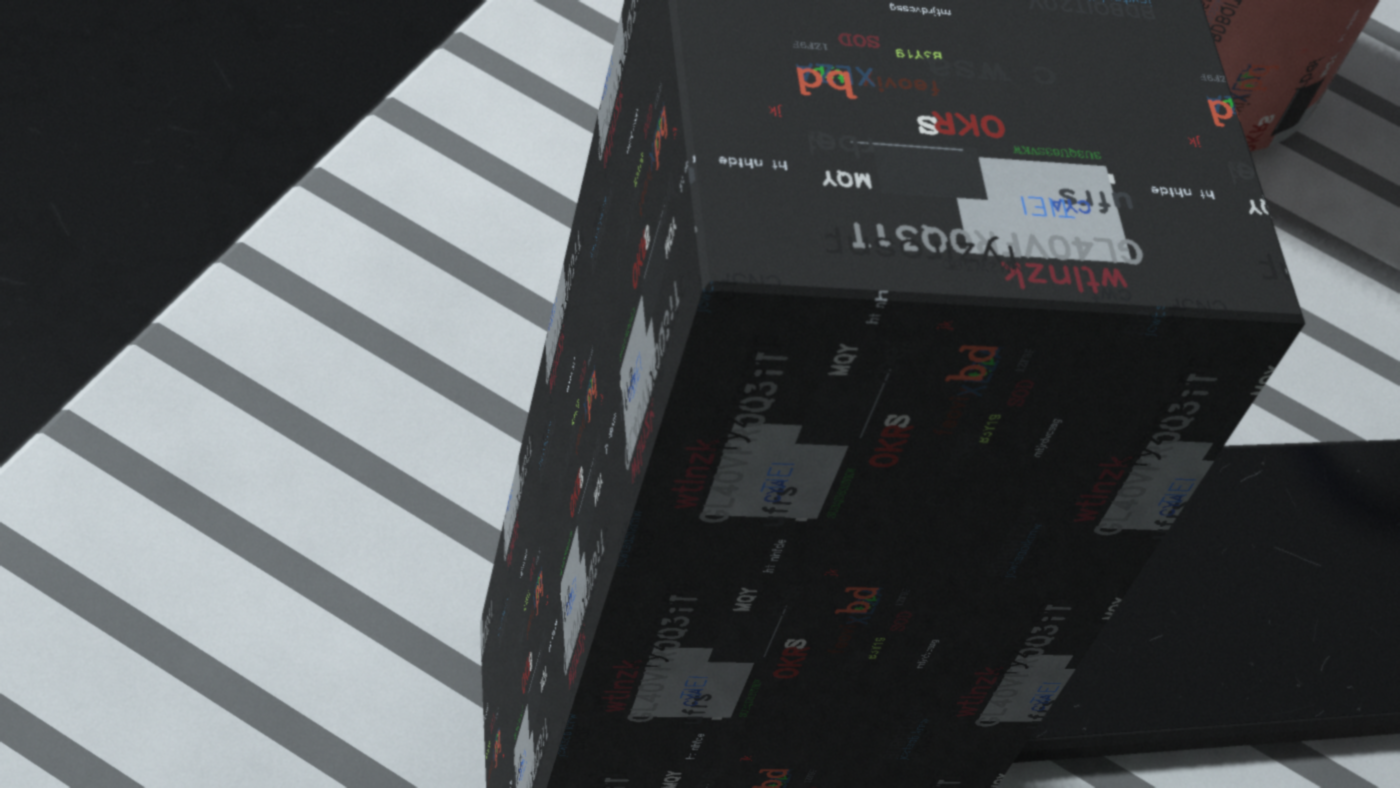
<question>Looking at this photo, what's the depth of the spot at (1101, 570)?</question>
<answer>31 cm</answer>
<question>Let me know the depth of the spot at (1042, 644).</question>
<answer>33 cm</answer>
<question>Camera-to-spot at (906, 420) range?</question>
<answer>28 cm</answer>
